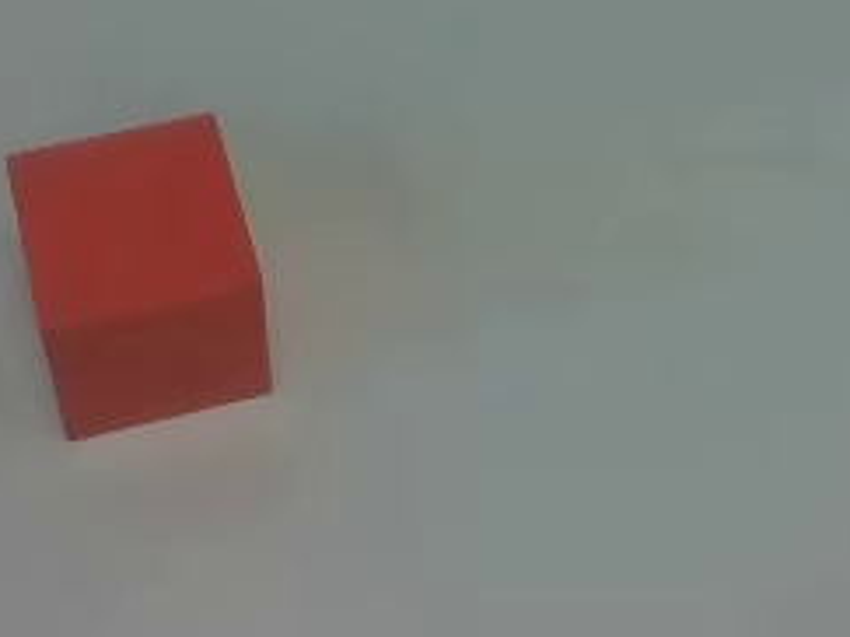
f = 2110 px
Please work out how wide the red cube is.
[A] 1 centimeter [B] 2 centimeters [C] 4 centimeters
C
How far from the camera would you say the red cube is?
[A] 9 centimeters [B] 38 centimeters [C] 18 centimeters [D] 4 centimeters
B
